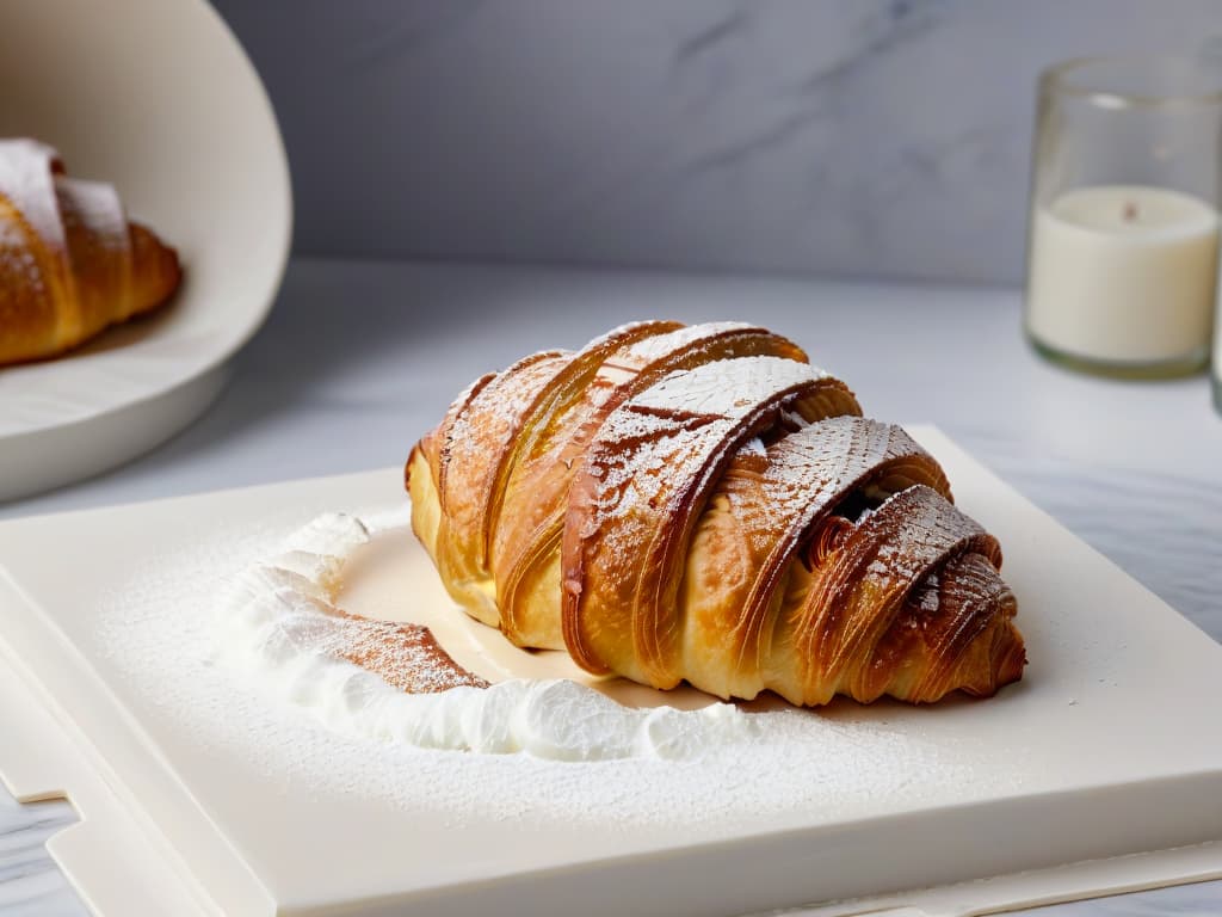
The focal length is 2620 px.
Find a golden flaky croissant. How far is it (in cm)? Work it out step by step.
Pixel: (710, 522)
Opposite edges: (421, 439), (1013, 610)
Apparent span = √((1013 - 421)² + (610 - 439)²) = 616 px
Real span ≈ 14.0 cm
Depth = focal length · real span / apparent span = 2620 · 14.0 / 616 = 59.5 cm
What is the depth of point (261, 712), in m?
0.59
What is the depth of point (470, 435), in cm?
63.1
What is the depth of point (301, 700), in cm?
59.8
